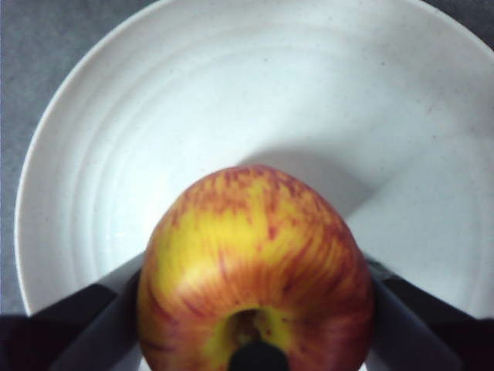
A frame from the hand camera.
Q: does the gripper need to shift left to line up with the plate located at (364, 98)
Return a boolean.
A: False
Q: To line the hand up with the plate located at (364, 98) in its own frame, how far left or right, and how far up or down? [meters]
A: Right by 0.042 m; up by 0.055 m.
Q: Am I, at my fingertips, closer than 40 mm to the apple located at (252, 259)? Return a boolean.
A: False
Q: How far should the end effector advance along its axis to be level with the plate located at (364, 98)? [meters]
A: Around 0.018 m.
